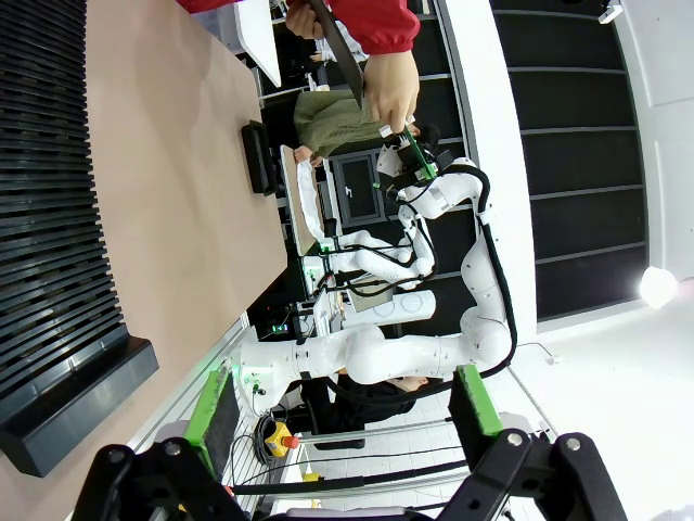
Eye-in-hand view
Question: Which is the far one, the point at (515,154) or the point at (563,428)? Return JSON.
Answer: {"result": "point at (515,154)"}

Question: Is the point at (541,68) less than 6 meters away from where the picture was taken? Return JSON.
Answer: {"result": true}

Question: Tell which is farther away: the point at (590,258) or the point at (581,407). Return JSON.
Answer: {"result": "point at (590,258)"}

